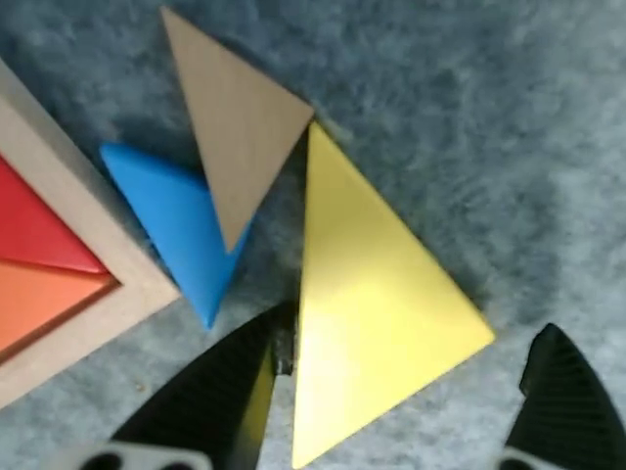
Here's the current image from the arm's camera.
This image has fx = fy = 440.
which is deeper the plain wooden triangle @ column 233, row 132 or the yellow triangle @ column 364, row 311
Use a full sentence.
Looking at the plain wooden triangle @ column 233, row 132 and the yellow triangle @ column 364, row 311, the one further back is the yellow triangle.
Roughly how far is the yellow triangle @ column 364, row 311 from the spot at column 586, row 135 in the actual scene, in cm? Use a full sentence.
The segment joining the yellow triangle @ column 364, row 311 and the spot at column 586, row 135 has a length of 6.5 cm.
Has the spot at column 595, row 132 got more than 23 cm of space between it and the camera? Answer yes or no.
No.
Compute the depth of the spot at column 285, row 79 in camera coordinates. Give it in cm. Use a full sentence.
Looking through the camera, the spot at column 285, row 79 is about 9.5 cm away.
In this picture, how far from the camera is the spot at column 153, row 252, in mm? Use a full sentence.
The distance from the camera to the spot at column 153, row 252 is 102 mm.
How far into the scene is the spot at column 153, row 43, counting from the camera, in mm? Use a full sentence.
The distance from the camera to the spot at column 153, row 43 is 92 mm.
